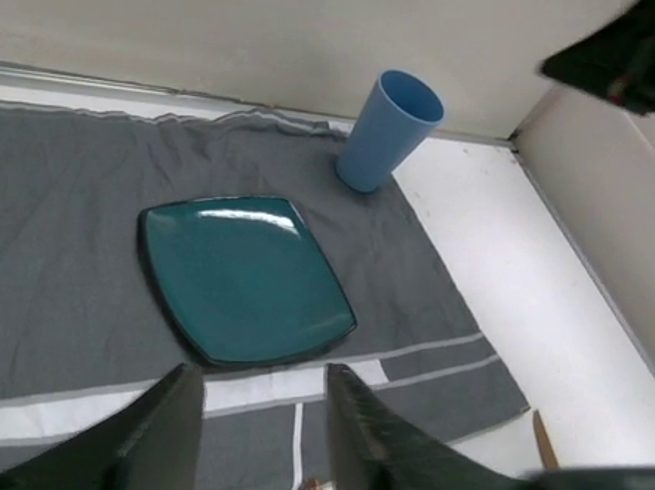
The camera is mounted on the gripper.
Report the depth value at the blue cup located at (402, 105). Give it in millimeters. From the lens, the blue cup located at (402, 105) is about 672 millimeters away.
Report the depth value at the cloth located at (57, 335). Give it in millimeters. From the lens, the cloth located at (57, 335) is about 447 millimeters away.
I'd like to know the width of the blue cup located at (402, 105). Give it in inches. From the image, the width of the blue cup located at (402, 105) is estimated at 2.8 inches.
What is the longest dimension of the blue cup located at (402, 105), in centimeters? The longest side of the blue cup located at (402, 105) is approximately 13.9 centimeters.
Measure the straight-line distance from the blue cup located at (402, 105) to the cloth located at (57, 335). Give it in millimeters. The Euclidean distance from the blue cup located at (402, 105) to the cloth located at (57, 335) measures 464 millimeters.
